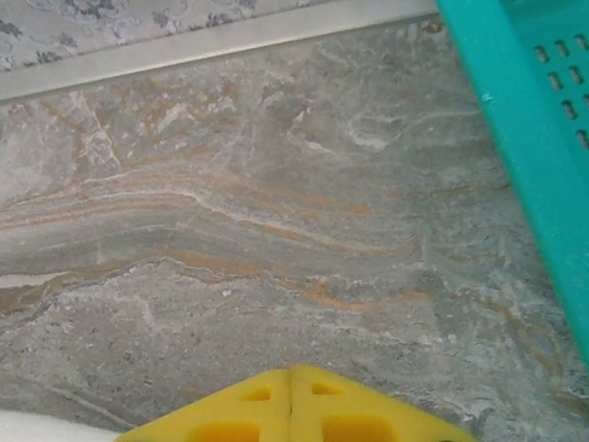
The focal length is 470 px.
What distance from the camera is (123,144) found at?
0.249 meters

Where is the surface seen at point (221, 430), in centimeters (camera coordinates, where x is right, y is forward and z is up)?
(-1.1, 7.3, -3.2)

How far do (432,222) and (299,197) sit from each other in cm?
6.0

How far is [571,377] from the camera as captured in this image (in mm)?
178

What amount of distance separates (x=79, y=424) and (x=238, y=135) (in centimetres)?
15.1

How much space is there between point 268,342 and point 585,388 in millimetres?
123

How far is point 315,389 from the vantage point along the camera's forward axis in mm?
83

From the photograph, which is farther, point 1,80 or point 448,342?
point 1,80

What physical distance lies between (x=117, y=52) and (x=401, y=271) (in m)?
0.206

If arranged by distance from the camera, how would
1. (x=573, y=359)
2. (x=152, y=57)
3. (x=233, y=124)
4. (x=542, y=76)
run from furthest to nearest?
1. (x=152, y=57)
2. (x=233, y=124)
3. (x=542, y=76)
4. (x=573, y=359)

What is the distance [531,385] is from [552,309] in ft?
0.100

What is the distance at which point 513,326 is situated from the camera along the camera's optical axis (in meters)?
0.187

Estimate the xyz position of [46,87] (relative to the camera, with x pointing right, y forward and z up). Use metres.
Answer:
(-0.147, 0.273, 0.079)

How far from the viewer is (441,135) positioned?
216 millimetres

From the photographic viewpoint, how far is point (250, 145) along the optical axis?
234 millimetres

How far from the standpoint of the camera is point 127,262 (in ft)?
0.746

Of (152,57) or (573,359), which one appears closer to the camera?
(573,359)

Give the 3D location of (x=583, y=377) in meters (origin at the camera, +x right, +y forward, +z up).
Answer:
(0.108, 0.177, -0.058)

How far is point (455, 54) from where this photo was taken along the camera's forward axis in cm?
22.7

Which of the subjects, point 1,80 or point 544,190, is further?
point 1,80

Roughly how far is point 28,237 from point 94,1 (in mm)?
135

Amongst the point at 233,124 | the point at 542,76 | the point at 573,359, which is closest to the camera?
the point at 573,359

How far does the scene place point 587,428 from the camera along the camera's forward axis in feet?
0.566
